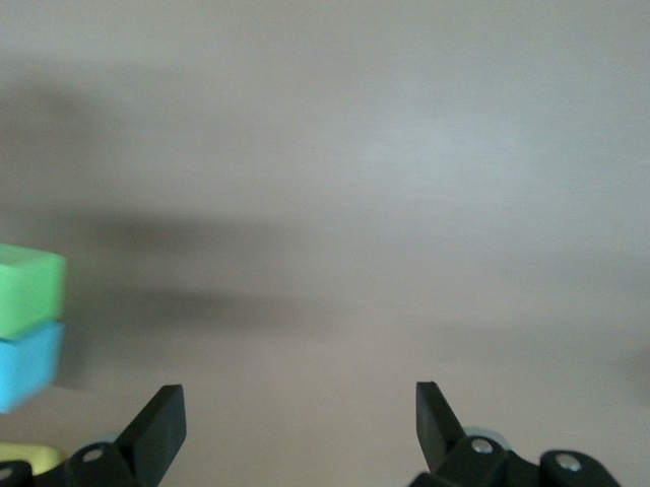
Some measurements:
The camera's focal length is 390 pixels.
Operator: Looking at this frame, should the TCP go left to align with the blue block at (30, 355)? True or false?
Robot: True.
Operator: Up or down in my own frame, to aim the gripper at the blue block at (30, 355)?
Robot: down
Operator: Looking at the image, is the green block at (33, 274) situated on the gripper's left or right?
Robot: left
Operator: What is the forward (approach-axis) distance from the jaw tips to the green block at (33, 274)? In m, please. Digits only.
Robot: 0.178
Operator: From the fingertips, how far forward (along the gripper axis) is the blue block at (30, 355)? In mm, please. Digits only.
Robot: 182
